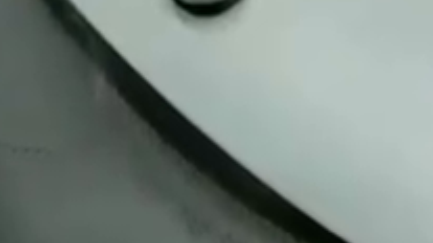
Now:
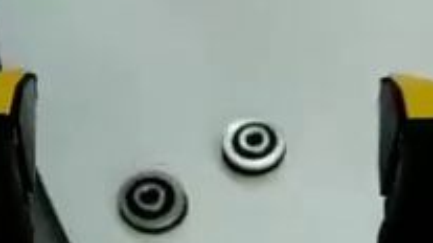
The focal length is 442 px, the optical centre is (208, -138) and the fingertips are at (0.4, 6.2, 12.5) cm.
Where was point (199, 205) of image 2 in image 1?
out of view
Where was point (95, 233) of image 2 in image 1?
[151, 38]
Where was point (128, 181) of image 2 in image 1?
out of view
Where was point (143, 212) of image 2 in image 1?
out of view
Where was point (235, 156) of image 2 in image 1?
out of view
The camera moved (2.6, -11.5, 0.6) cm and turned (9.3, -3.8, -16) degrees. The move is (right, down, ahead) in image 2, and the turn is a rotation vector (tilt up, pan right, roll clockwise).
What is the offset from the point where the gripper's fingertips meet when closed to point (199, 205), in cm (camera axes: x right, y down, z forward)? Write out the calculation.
In image 1: out of view, so can't triangulate
Depth ≈ 22.3 cm
Right of the camera ≈ -0.6 cm
Down from the camera ≈ 22.2 cm
Offset = (right, down, depth) - fingertips = (-0.6, 22.2, 22.3) - (0.4, 6.2, 12.5) = (-1.0, 16.0, 9.8) cm
Would closing now pinch that exact spot? no
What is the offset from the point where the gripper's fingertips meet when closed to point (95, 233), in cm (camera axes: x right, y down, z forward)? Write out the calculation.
In image 1: (151, 38)
Lens distortion: too large to triangulate
Depth ≈ 20.2 cm
Right of the camera ≈ -7.2 cm
Down from the camera ≈ 23.7 cm
Offset = (right, down, depth) - fingertips = (-7.2, 23.7, 20.2) - (0.4, 6.2, 12.5) = (-7.6, 17.5, 7.7) cm
Would closing now pinch that exact spot? no
